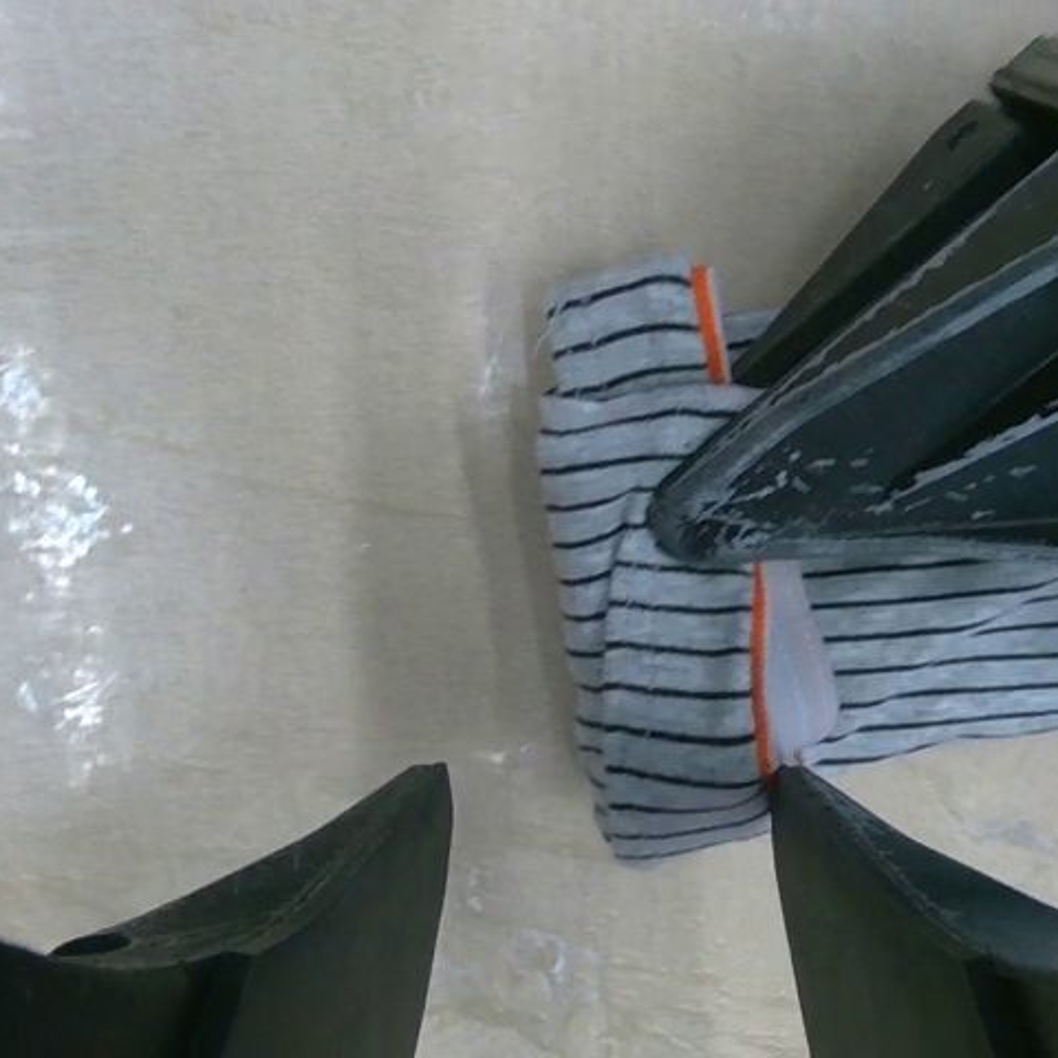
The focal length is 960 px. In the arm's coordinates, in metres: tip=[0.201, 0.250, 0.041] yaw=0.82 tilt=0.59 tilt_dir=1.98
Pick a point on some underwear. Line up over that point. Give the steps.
Underwear: at (666, 640)
Spot straight below the gripper: (587, 739)
Error right in the picture: about 0.012 m
Error up in the picture: about 0.018 m
Picture right, in the arm's axes = (cos(yaw), sin(yaw)) = (cos(0.82), sin(0.82)) = (0.682, 0.731)
Picture up, in the arm's axes = (-sin(yaw), cos(yaw)) = (-0.731, 0.682)
Move = error right * picture right + error up * picture up = 0.012 * (0.682, 0.731) + 0.018 * (-0.731, 0.682) = (-0.005, 0.021) m
Goal = tip + move = (0.201, 0.250) + (-0.005, 0.021) = (0.196, 0.271) m
Length of the move = sqrt((-0.005)^2 + 0.021^2) = 0.022 m
Lined up before the move (within 0.02 m)? 0.022 >= 0.02, so no
